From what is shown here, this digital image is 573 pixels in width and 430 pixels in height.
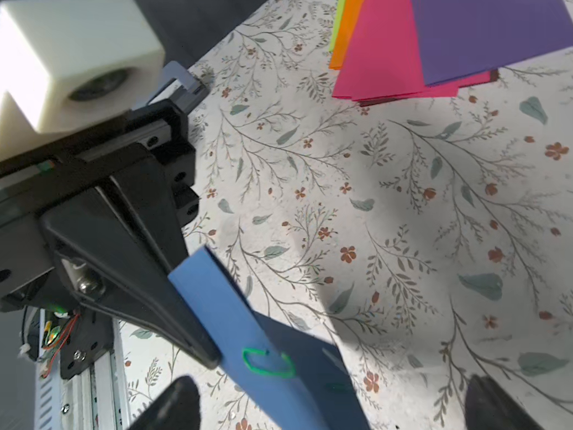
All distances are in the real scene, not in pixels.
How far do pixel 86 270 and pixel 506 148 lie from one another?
0.322 meters

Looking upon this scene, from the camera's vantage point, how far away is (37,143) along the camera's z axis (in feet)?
0.509

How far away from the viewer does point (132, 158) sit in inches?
6.53

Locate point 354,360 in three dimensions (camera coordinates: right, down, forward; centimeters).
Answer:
(5.8, 11.1, 31.1)

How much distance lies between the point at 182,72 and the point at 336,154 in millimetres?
296

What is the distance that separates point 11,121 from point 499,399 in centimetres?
16.2

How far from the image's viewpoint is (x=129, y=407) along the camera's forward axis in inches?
16.42

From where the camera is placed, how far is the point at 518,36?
343 millimetres

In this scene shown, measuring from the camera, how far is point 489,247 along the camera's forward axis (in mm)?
286

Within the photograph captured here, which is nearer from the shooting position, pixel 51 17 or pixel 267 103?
pixel 51 17

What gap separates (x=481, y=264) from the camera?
0.935 ft

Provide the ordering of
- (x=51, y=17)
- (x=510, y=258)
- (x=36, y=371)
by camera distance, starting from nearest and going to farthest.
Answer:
(x=51, y=17), (x=510, y=258), (x=36, y=371)

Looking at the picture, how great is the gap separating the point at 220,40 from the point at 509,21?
505 mm

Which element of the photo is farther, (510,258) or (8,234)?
(510,258)

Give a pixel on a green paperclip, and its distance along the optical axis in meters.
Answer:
(266,361), 0.126 meters

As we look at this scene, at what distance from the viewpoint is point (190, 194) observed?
0.218 meters

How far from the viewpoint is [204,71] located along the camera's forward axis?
24.25 inches

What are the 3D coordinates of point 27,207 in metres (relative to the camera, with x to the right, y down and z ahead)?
(-0.090, -0.003, 0.145)
